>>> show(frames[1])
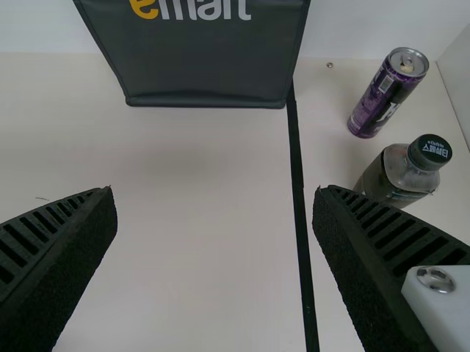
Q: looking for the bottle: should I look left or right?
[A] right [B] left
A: A
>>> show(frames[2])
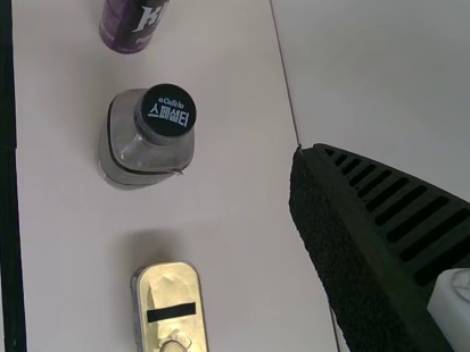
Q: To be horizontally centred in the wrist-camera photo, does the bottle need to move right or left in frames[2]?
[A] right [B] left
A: A
